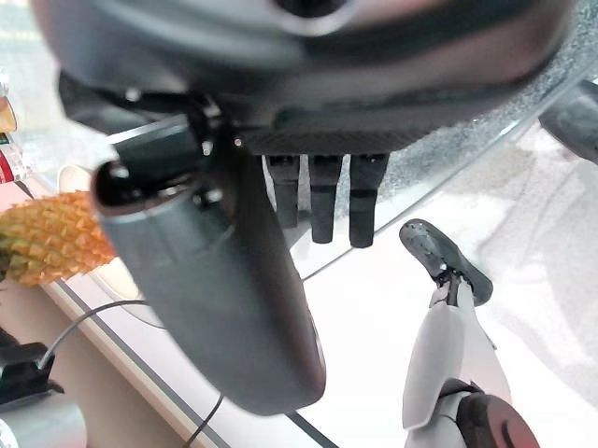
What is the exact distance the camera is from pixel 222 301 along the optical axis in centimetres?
6.1

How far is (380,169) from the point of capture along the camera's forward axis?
4.89 inches

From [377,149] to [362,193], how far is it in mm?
76

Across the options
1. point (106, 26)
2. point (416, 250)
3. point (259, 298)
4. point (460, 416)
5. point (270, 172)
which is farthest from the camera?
point (416, 250)

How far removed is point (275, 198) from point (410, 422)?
0.23 metres

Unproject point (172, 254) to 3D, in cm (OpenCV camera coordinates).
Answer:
(-2.4, 0.4, 5.3)

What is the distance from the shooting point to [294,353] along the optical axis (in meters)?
0.08

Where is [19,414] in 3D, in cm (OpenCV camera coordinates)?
(-20.9, 13.7, 20.3)

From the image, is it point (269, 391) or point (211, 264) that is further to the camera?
point (269, 391)

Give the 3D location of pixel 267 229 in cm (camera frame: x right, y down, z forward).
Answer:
(-0.7, -0.1, 6.7)

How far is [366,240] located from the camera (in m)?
0.16

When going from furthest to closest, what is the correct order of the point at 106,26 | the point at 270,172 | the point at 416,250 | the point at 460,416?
the point at 416,250, the point at 460,416, the point at 270,172, the point at 106,26

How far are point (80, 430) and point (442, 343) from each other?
1.135 ft

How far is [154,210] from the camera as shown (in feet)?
0.16

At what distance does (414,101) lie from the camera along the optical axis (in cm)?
5.0

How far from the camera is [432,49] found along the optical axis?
0.138ft

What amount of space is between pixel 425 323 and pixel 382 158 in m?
0.33

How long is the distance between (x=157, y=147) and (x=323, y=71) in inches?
1.31

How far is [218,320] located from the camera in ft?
0.21

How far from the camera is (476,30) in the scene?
0.133 feet

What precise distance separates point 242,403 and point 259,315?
36 millimetres

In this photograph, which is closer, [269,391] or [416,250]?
[269,391]
